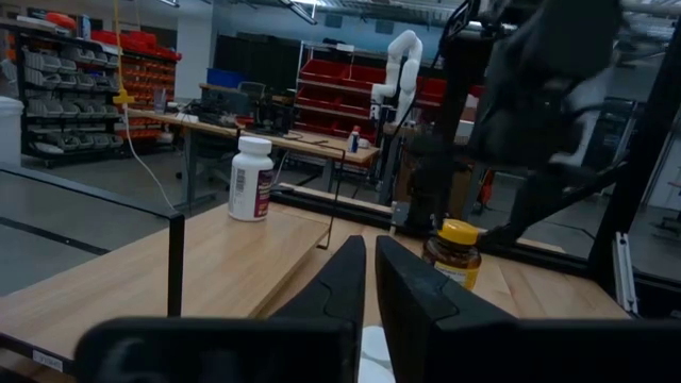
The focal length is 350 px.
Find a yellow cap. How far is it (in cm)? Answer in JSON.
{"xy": [460, 232], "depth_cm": 40.5}
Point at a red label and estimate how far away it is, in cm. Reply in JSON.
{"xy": [266, 175], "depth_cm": 54.5}
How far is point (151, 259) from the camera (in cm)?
39.9
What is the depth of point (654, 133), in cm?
60.4
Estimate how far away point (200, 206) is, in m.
2.950
